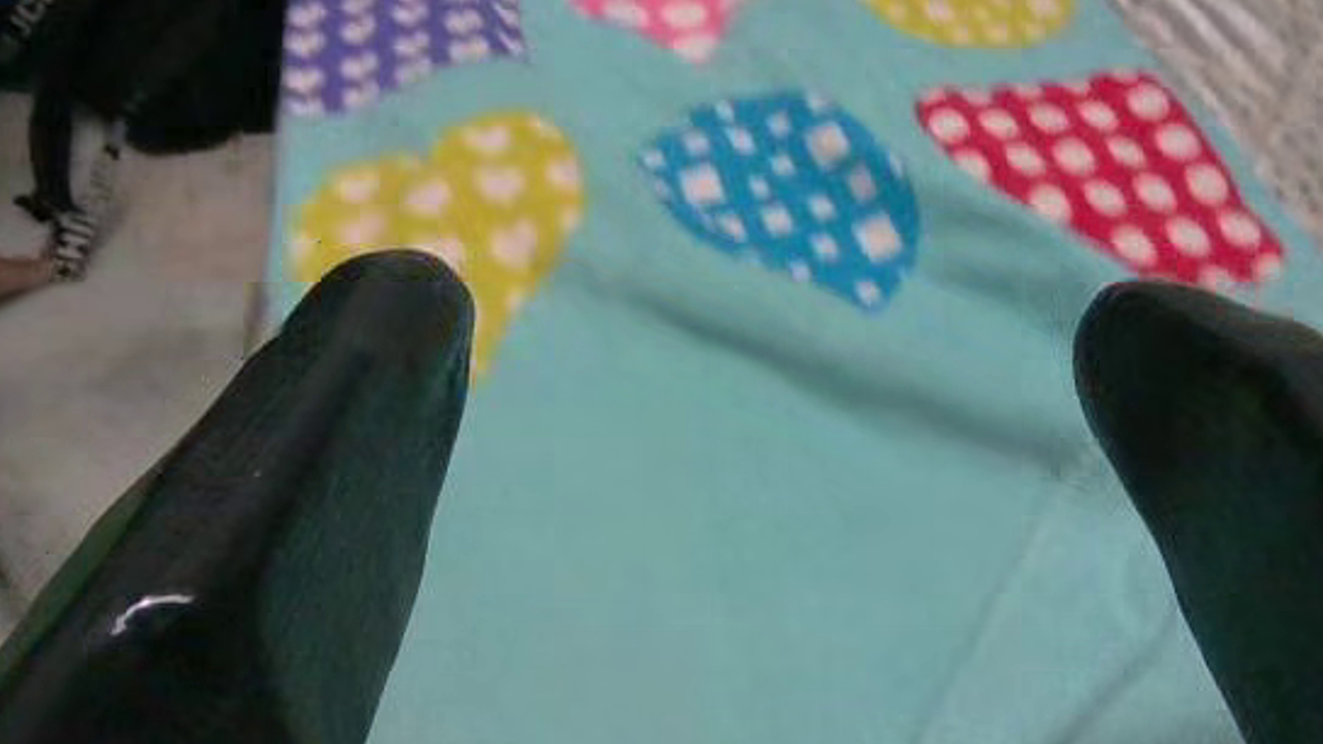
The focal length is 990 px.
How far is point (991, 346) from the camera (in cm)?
38.8
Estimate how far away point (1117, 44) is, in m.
0.554
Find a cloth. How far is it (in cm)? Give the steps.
Position in the image: (784, 147)
Edges: (273, 243), (1307, 240)
Size in pixels = sqrt((1307 - 273)^2 + (243 - 240)^2) = 1034 px
Physical size ≈ 45.9 cm
Depth = focal length * physical size / size in pixels = 990 * 45.9 / 1034 = 43.9 cm
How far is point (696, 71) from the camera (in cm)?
50.3
